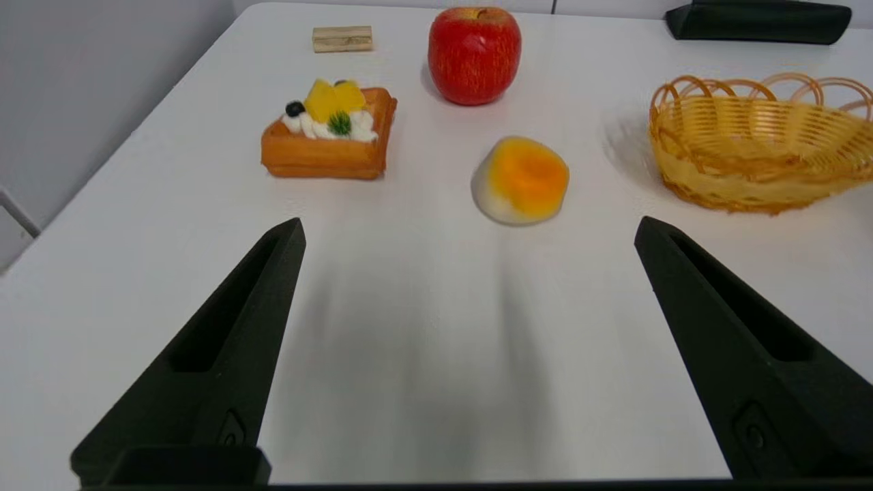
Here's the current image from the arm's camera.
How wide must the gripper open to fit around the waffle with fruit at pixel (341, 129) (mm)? ~80 mm
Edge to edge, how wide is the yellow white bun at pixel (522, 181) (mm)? ~58 mm
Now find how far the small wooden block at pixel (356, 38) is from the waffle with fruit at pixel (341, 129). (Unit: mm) ~215 mm
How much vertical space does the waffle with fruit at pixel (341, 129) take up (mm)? ~55 mm
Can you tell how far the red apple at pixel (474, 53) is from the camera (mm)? ~340 mm
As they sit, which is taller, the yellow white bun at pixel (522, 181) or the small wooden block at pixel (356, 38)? The yellow white bun
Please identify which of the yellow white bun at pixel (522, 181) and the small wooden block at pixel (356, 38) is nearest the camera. The yellow white bun
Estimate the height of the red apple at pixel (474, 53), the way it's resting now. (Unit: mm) ~71 mm
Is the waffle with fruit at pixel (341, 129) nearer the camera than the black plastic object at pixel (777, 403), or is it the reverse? The black plastic object
